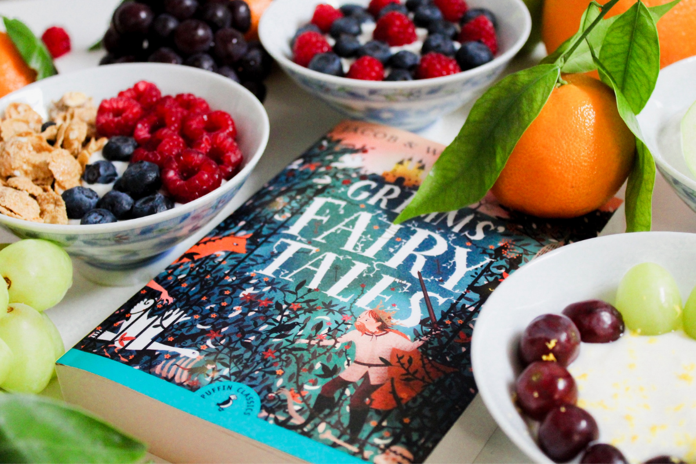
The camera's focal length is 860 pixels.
Operator: How far is the green grape at 649,300 from me, looking through this camera in cm? Number only.
Robot: 29.5
Operator: Identify the one closer to the camera: the red grape at 544,388 or the orange at 569,153.
Robot: red grape
Operator: Before I do anything, I need to know how wide the red grape at 544,388 is. Measure in cm. Number only.
Robot: 1.9
